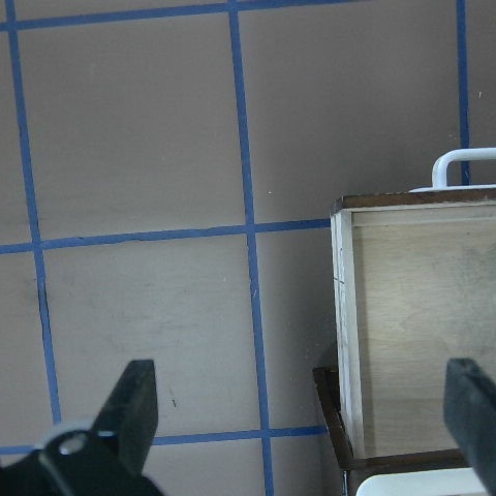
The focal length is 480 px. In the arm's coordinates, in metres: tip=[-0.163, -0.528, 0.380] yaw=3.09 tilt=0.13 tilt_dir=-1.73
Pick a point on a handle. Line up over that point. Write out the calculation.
Handle: pixel (441, 162)
Going straight down, the gripper lands at: (279, 254)
Error right in the image ≈ 0.126 m
Error up in the image ≈ 0.085 m
Image right, in the arm's axes = (cos(yaw), sin(yaw)) = (cos(3.09), sin(3.09)) = (-0.999, 0.052)
Image up, in the arm's axes = (-sin(yaw), cos(yaw)) = (-0.052, -0.999)
Move = error right · image right + error up · image up = 0.126 · (-0.999, 0.052) + 0.085 · (-0.052, -0.999) = (-0.130, -0.078) m
New position = tip + move = (-0.163, -0.528) + (-0.130, -0.078) = (-0.293, -0.606) m
Distance to move = √((-0.130)² + (-0.078)²) = 0.152 m
Lined up before moving (within 0.02 m)? 0.152 ≥ 0.02, so no
